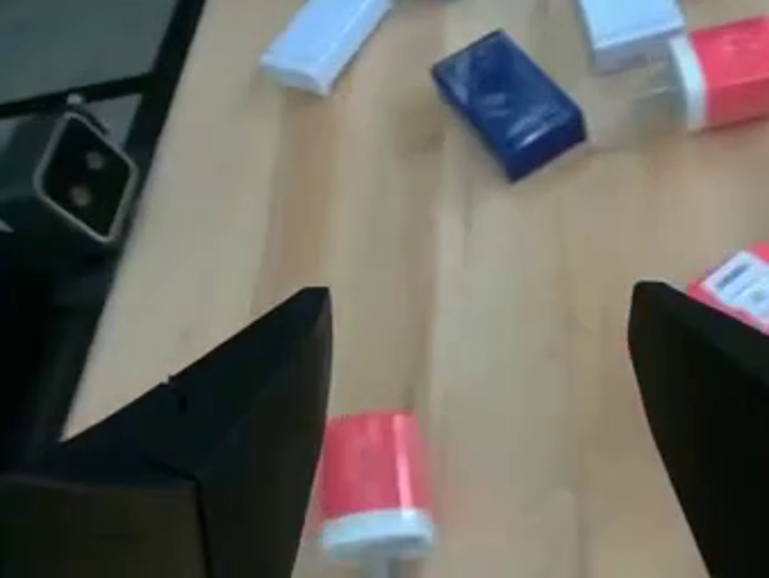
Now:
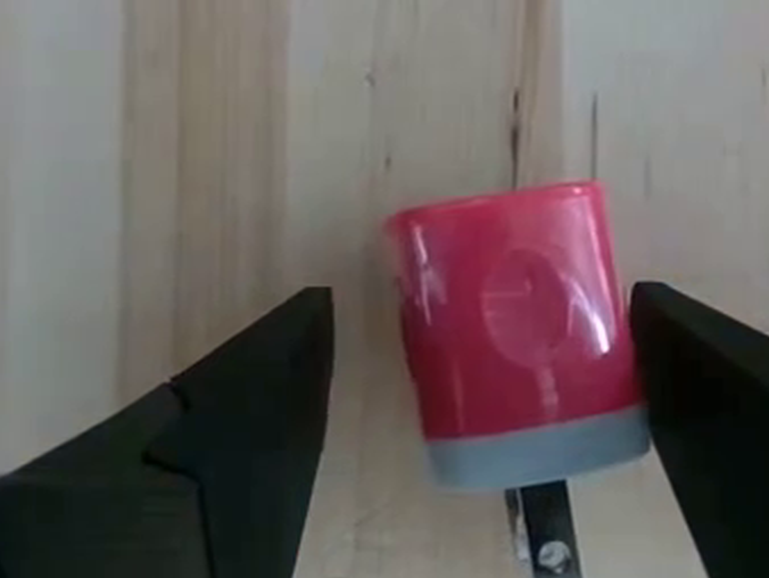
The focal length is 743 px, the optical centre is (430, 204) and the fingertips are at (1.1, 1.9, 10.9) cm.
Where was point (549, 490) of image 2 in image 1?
[406, 567]
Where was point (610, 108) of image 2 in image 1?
[454, 396]
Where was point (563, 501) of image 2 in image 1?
[414, 577]
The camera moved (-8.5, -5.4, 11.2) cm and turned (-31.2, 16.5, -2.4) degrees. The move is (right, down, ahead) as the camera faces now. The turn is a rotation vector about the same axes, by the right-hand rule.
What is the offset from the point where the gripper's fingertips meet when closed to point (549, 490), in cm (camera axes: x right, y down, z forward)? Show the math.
Match in image 1: (406, 567)
Lens distortion: small
Corrected for the turn = (406, 567) rotated by (31.2, -16.5, 2.4) degrees = (186, 135)
Disparity in x = 186 − 549 = -363 px
Pixels from centre = 186 − 430 = -244 px
Depth = (focal length × move right − pixels from centre × move ahead) ÷ disparity = (743 × (-8.5) − (-244) × 11.2) ÷ (-363) = (-6315.5 − (-2732.8)) ÷ (-363) = -3582.7 ÷ (-363) = 9.9 cm
Right of the camera = (x − centre x) × depth ÷ focal length = (549 − 430) × 9.9 ÷ 743 = 1.6 cm
Down from the camera = (y − centre y) × depth ÷ focal length = (490 − 204) × 9.9 ÷ 743 = 3.8 cm
Offset = (right, down, depth) − fingertips = (1.6, 3.8, 9.9) − (1.1, 1.9, 10.9) = (0.5, 1.9, -1.0) cm
Would the fingertips close on that exact spot? maybe
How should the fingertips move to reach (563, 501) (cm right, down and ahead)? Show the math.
Match in image 1: (414, 577)
Lens distortion: small
Corrected for the turn = (414, 577) rotated by (31.2, -16.5, 2.4) degrees = (194, 144)
Disparity in x = 194 − 563 = -369 px
Pixels from centre = 194 − 430 = -236 px
Depth = (focal length × move right − pixels from centre × move ahead) ÷ disparity = (743 × (-8.5) − (-236) × 11.2) ÷ (-369) = (-6315.5 − (-2643.2)) ÷ (-369) = -3672.3 ÷ (-369) = 10.0 cm
Right of the camera = (x − centre x) × depth ÷ focal length = (563 − 430) × 10.0 ÷ 743 = 1.8 cm
Down from the camera = (y − centre y) × depth ÷ focal length = (501 − 204) × 10.0 ÷ 743 = 4.0 cm
Offset = (right, down, depth) − fingertips = (1.8, 4.0, 10.0) − (1.1, 1.9, 10.9) = (0.7, 2.1, -0.9) cm
Would the fingertips close on that exact spot? maybe
